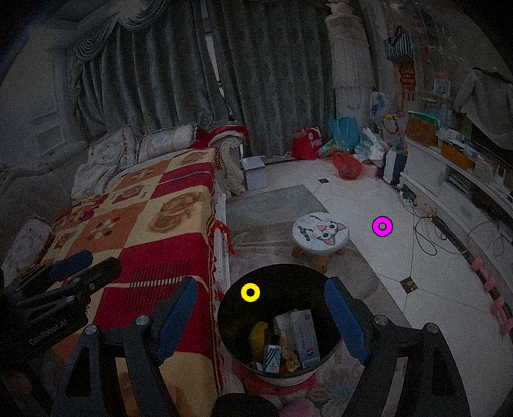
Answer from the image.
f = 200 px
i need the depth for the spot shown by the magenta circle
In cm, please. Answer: 106.9 centimetres
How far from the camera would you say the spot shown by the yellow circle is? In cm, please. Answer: 36.3 centimetres
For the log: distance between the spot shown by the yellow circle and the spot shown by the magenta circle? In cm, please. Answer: 107.1 centimetres
